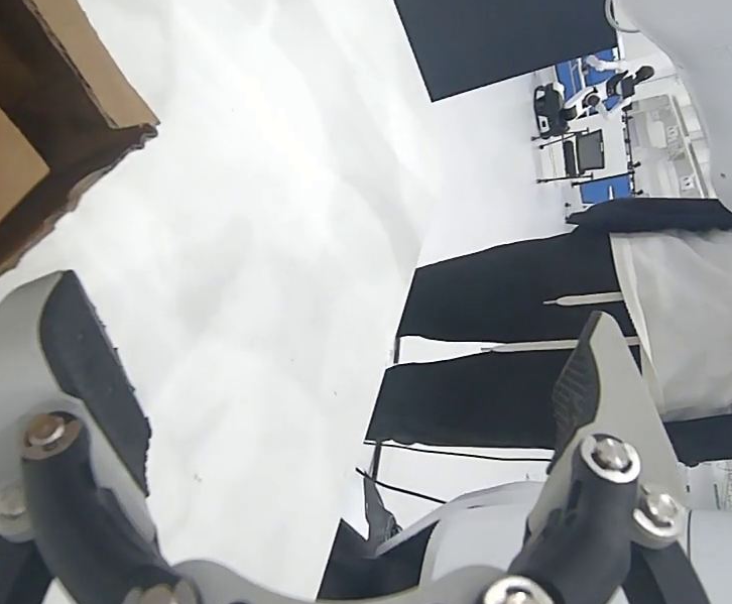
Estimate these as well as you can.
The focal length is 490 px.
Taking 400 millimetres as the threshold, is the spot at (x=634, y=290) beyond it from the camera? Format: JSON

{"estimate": true}

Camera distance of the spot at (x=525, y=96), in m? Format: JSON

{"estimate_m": 5.822}

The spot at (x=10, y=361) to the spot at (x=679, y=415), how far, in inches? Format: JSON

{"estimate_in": 31.6}

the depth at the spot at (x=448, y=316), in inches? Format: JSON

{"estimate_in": 34.0}

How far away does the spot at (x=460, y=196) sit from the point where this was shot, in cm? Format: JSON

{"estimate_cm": 312.9}

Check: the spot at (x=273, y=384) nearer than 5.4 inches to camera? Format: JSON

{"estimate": false}

